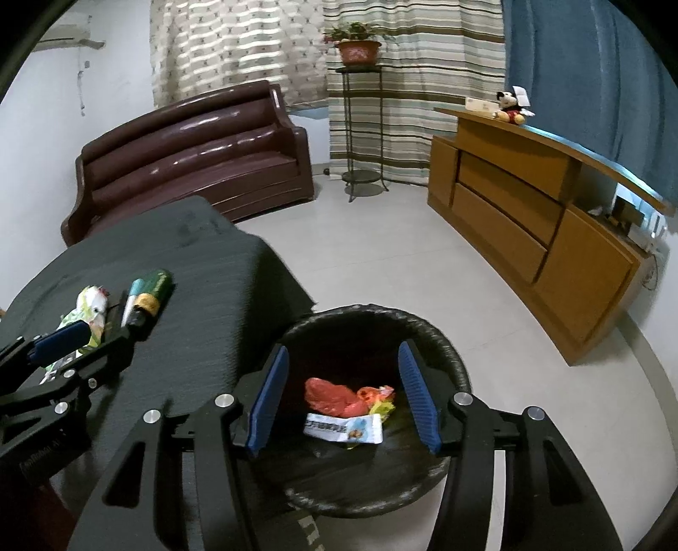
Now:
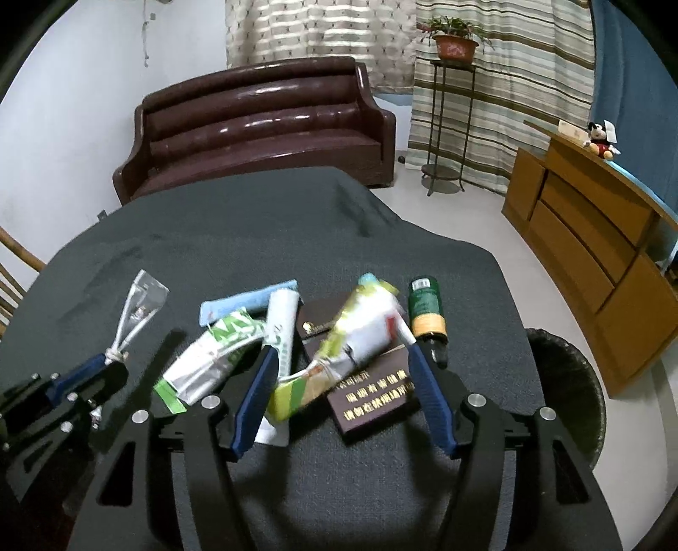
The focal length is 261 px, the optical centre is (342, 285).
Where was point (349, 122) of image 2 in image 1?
[268, 145]
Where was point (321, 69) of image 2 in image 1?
[238, 97]
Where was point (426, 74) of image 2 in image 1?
[339, 84]
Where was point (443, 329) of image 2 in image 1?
[142, 303]
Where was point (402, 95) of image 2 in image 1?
[318, 108]
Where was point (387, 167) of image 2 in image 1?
[305, 182]
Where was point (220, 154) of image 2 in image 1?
[152, 195]
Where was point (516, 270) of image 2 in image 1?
[441, 256]
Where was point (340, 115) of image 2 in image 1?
[260, 139]
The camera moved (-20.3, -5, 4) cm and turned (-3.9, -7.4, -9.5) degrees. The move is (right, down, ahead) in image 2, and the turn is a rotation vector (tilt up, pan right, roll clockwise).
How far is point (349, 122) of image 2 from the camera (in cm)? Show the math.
Same point in image 1: (268, 145)
Lens distortion: too large to triangulate
Depth by eye ≈ 167.3 cm
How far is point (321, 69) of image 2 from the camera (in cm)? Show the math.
Same point in image 1: (238, 97)
Lens distortion: too large to triangulate
Depth by eye ≈ 146.1 cm
